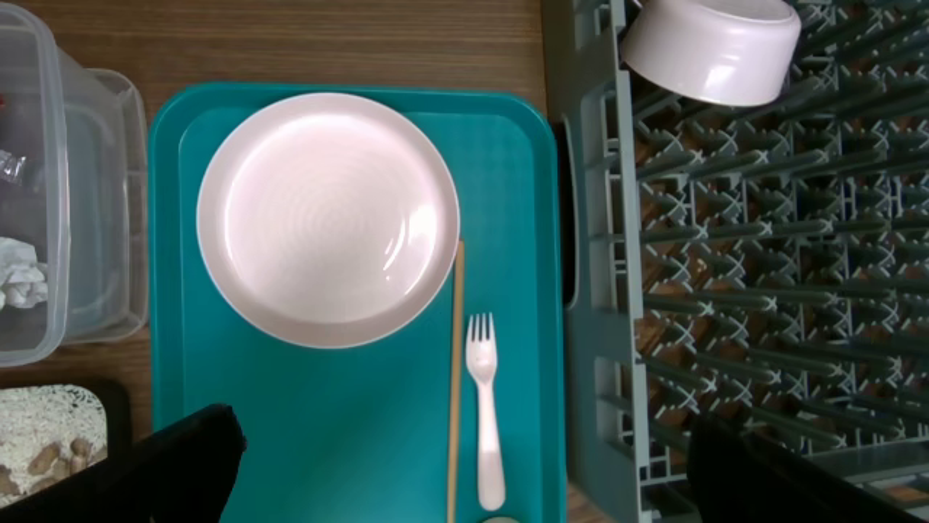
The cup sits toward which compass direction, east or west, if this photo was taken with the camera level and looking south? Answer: west
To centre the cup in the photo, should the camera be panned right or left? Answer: right
